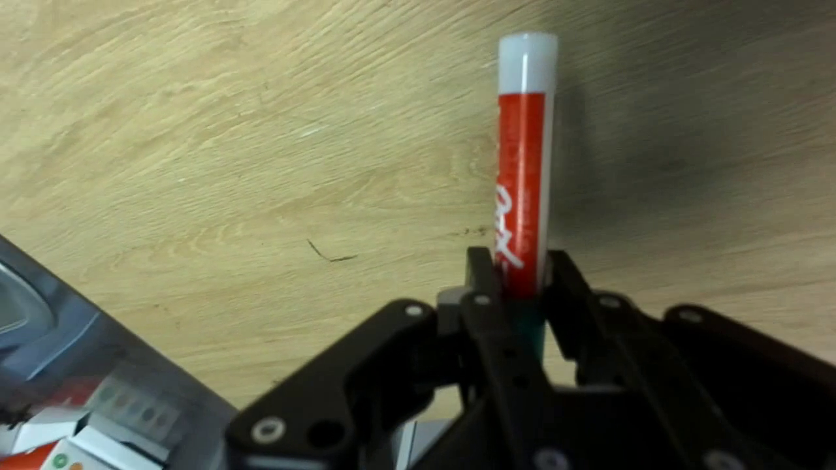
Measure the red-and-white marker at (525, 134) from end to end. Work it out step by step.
True size ≈ 8.0 cm
Endpoints: (522, 298), (528, 33)
Size in pixels = √((528 − 522)² + (298 − 33)²) = 265 px
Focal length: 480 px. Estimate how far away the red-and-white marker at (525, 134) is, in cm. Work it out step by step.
Depth = focal length × true size ÷ size in pixels = 480 × 8.0 ÷ 265 = 14.5 cm
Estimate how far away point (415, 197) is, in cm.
31.9
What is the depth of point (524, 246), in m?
0.15
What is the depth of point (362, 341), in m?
0.11
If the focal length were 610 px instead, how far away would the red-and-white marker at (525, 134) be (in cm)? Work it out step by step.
Depth = focal length × true size ÷ size in pixels = 610 × 8.0 ÷ 265 = 18.4 cm
